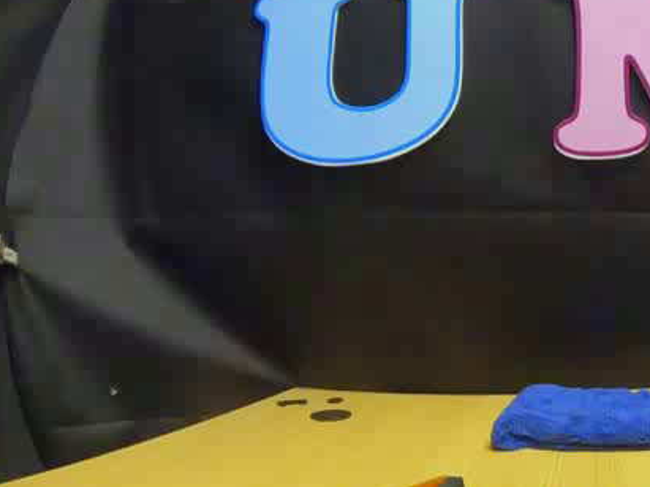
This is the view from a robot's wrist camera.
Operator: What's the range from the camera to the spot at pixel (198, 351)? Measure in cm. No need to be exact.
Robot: 82 centimetres.
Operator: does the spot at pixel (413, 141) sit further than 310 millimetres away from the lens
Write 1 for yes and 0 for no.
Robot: 1
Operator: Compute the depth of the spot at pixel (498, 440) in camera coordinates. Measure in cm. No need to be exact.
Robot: 46 centimetres.
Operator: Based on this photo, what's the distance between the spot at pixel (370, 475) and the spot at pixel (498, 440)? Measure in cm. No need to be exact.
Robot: 14 centimetres.
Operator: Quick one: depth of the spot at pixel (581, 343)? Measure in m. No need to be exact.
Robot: 0.59 metres.
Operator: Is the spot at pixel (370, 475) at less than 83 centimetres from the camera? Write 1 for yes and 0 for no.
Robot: 1
